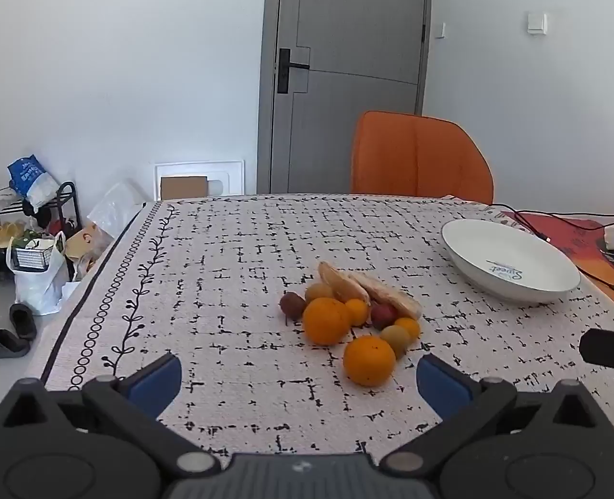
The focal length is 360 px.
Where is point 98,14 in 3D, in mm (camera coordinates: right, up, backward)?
(-1022, 1196, -1264)

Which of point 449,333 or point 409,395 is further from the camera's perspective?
point 449,333

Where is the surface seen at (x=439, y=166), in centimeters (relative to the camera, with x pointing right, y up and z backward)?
(38.7, 24.6, -98.1)

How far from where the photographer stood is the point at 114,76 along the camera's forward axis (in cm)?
143.7

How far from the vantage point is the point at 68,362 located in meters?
0.23

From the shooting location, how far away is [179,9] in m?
1.37

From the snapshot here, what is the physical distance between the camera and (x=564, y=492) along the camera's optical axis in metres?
0.04

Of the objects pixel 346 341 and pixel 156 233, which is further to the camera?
pixel 156 233

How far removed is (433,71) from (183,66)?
50.32 inches

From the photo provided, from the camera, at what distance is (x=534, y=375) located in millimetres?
257

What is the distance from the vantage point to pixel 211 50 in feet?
4.92

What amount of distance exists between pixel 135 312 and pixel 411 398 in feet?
0.84

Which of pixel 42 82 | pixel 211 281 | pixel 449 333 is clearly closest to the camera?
pixel 449 333

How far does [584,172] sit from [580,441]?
1173 millimetres

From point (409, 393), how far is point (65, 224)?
1857 millimetres

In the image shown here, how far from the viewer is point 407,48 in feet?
5.46

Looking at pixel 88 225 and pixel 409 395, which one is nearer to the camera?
pixel 409 395

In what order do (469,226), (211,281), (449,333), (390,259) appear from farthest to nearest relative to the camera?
1. (469,226)
2. (390,259)
3. (211,281)
4. (449,333)

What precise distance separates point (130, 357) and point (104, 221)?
5.007 ft

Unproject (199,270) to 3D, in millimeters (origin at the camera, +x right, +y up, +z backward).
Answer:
(-118, -22, -381)

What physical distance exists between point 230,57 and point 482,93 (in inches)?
46.16

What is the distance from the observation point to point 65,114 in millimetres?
1442

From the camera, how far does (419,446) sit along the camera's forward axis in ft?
0.20
